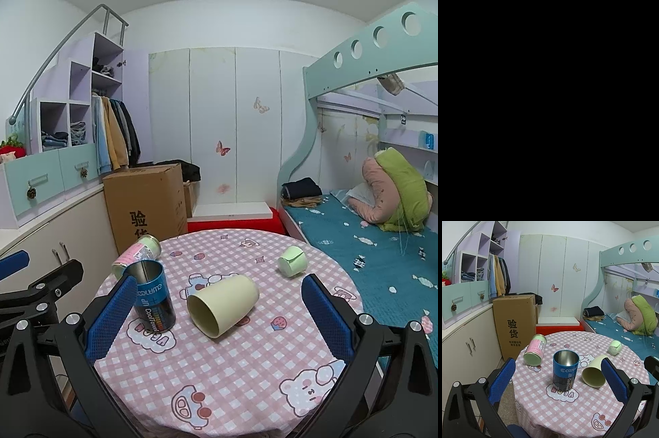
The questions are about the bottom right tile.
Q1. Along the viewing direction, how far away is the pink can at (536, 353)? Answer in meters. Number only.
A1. 0.356

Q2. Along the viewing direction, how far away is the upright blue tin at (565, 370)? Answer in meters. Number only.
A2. 0.237

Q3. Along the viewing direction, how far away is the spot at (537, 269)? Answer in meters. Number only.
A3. 1.532

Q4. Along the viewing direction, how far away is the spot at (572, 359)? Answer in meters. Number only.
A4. 0.272

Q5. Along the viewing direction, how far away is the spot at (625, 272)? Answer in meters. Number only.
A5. 1.482

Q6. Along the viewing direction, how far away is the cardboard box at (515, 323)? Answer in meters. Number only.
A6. 1.132

